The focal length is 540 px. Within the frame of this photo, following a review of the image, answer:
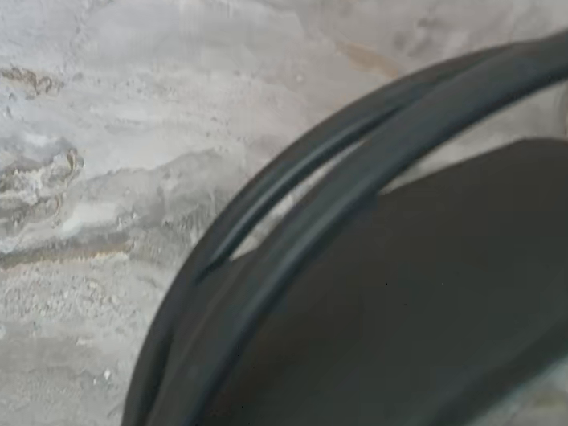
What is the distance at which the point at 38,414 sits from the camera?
272 millimetres

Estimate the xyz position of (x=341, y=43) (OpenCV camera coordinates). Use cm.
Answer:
(3.1, -9.6, 34.2)

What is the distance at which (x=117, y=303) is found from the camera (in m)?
0.290

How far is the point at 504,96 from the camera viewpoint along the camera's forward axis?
0.077 metres

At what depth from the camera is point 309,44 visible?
34.1cm

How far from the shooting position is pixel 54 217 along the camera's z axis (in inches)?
11.97

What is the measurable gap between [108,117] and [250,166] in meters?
0.095

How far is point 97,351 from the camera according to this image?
282 mm

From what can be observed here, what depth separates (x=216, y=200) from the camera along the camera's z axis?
31.0 cm

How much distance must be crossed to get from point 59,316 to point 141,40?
17.4 cm

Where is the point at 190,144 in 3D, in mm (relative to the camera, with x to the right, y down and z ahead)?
(-58, -38, 320)

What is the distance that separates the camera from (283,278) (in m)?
0.071

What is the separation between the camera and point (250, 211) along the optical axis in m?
0.096

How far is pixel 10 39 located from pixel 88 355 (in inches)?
8.47

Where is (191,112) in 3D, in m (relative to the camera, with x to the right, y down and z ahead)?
(-0.058, -0.057, 0.326)
